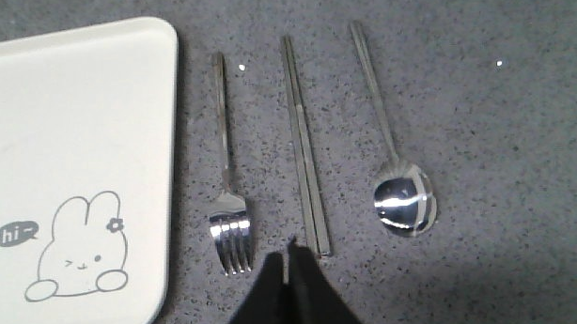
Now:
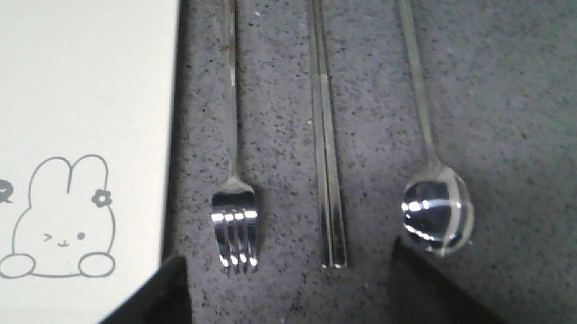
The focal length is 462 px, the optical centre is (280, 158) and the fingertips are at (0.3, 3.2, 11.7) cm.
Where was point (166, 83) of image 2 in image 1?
[167, 128]
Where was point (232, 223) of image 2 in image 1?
[228, 232]
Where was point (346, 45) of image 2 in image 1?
[316, 82]
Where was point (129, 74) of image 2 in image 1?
[136, 125]
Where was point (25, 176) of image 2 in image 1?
[49, 215]
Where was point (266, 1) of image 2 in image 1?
[248, 57]
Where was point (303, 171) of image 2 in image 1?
[287, 182]
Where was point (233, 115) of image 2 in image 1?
[225, 146]
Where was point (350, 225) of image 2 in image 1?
[332, 221]
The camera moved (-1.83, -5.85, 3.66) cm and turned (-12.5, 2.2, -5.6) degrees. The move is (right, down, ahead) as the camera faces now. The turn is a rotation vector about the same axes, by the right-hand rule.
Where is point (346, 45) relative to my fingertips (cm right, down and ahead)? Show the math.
In image 1: (316, 82)
Lens distortion: small
Corrected for the turn = (316, 82) rotated by (12.5, -2.2, 5.6) degrees = (313, -23)
Shift in y = -23 − 45 = -68 px
Pixels from centre = -23 − 158 = -181 px
Depth = (focal length × move down − pixels from centre × move ahead) / shift = (462 × (-5.85) − (-181) × 3.66) / (-68) = (-2702.7 − (-662.46)) / (-68) = -2040.24 / (-68) = 30.0 cm
Right of the camera = (x − centre x) × depth / focal length = (346 − 280) × 30.0 / 462 = 4.3 cm
Down from the camera = (y − centre y) × depth / focal length = (45 − 158) × 30.0 / 462 = -7.3 cm
From the fingertips = (right, down, depth) − fingertips = (4.3, -7.3, 30.0) − (0.3, 3.2, 11.7) = (4.0, -10.5, 18.3) cm
Between the fingers? no
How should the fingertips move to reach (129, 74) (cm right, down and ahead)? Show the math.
In image 1: (136, 125)
Lens distortion: small
Corrected for the turn = (136, 125) rotated by (12.5, -2.2, 5.6) degrees = (119, 3)
Shift in y = 3 − 74 = -71 px
Pixels from centre = 3 − 158 = -155 px
Depth = (focal length × move down − pixels from centre × move ahead) / shift = (462 × (-5.85) − (-155) × 3.66) / (-71) = (-2702.7 − (-567.3)) / (-71) = -2135.4 / (-71) = 30.1 cm
Right of the camera = (x − centre x) × depth / focal length = (129 − 280) × 30.1 / 462 = -9.8 cm
Down from the camera = (y − centre y) × depth / focal length = (74 − 158) × 30.1 / 462 = -5.5 cm
From the fingertips = (right, down, depth) − fingertips = (-9.8, -5.5, 30.1) − (0.3, 3.2, 11.7) = (-10.1, -8.7, 18.4) cm
Between the fingers? no
